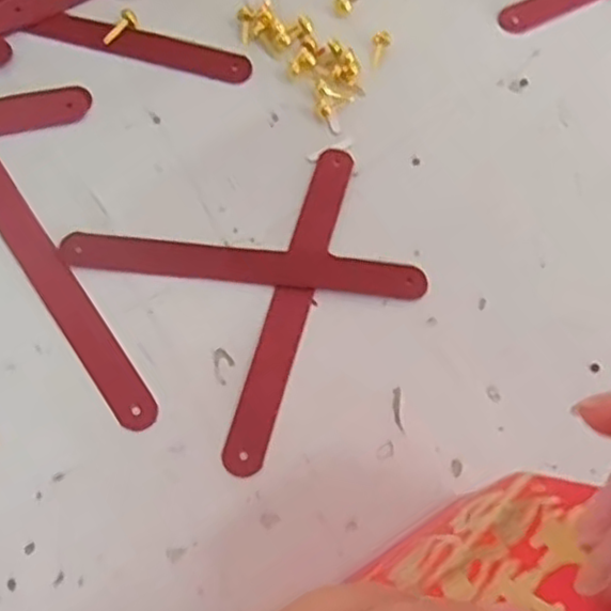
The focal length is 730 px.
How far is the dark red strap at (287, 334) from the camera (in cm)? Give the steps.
Opposite edges: (341, 151), (237, 476)
Real size ≈ 12.2 cm
Size in the image = sqrt((341 - 237)^2 + (476 - 151)^2) = 341 px
Distance from the camera = focal length * real size / size in the image = 730 * 12.2 / 341 = 26.1 cm
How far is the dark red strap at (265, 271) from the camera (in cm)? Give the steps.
Opposite edges: (59, 245), (428, 282)
Real size ≈ 13.4 cm
Size in the image = sqrt((428 - 59)^2 + (282 - 245)^2) = 371 px
Distance from the camera = focal length * real size / size in the image = 730 * 13.4 / 371 = 26.4 cm
